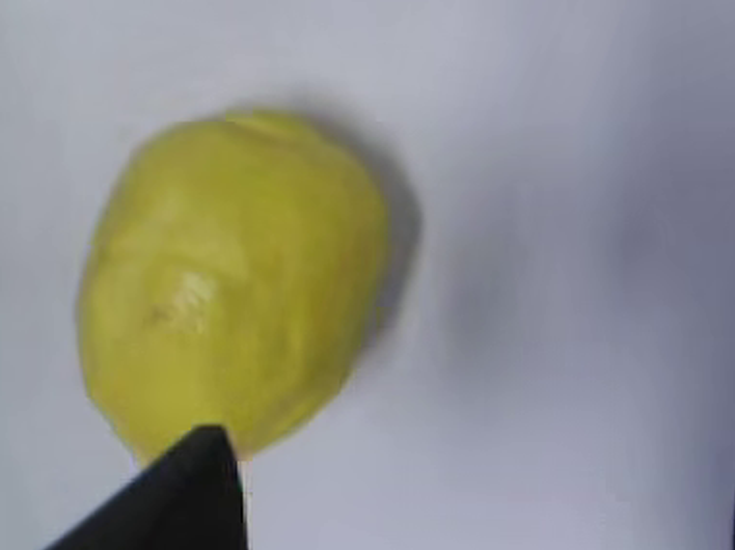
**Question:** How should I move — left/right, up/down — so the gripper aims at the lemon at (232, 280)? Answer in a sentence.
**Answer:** Move 4.8cm to the left and 0.4cm up to align with the lemon at (232, 280).

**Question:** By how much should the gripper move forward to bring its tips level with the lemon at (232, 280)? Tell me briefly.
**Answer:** About 6.5cm, forward only.

